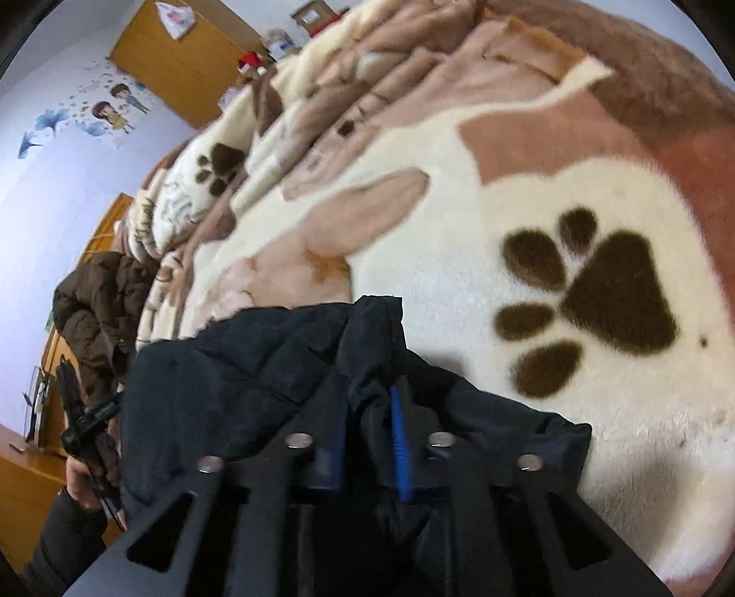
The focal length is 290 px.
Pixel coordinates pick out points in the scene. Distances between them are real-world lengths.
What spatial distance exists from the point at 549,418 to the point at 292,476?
12.1 centimetres

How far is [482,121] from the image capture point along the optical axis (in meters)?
0.236

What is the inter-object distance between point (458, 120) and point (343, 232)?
17.6 centimetres

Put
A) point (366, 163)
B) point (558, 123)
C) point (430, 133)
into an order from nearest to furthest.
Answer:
point (558, 123) < point (430, 133) < point (366, 163)

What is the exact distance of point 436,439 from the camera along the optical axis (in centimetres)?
7.5

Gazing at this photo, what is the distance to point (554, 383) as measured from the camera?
12.7cm

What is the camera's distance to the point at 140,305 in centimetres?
63.1

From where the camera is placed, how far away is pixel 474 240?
191 mm

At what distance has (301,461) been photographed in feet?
0.222

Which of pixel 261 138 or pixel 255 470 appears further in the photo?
pixel 261 138

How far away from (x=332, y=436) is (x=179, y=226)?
2.460 ft

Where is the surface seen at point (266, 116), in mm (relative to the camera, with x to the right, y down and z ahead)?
(-204, -374, 484)

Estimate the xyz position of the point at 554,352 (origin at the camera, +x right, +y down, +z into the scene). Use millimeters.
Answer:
(103, 28, 134)

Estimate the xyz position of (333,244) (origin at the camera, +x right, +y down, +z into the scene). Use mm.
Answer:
(-34, -54, 284)

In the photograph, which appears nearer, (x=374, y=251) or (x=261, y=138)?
(x=374, y=251)

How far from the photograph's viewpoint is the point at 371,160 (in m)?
0.322

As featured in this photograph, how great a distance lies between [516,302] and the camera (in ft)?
0.525

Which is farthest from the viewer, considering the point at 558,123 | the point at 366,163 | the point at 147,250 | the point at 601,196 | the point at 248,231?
the point at 147,250

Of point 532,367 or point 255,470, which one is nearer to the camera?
point 255,470

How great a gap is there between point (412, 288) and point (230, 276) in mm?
329

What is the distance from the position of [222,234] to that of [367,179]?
346mm

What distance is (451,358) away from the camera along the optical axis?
17.6 centimetres

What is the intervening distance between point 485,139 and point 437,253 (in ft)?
0.420
